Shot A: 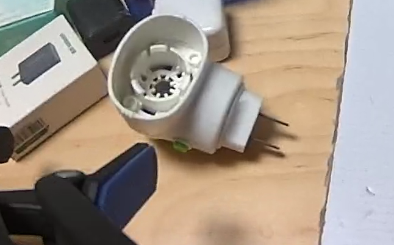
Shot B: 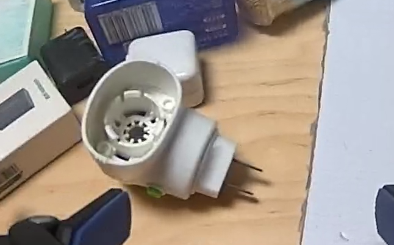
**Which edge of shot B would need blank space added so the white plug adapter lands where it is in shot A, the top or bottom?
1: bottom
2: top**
1

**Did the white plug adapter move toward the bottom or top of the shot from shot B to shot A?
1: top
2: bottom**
1

